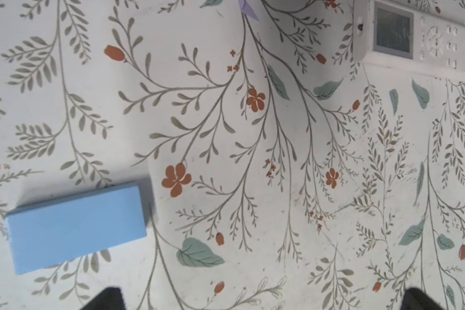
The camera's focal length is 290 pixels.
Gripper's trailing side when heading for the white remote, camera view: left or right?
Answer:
left
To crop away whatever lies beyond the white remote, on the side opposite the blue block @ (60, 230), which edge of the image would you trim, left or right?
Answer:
right
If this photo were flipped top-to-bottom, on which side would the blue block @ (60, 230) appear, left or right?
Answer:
left
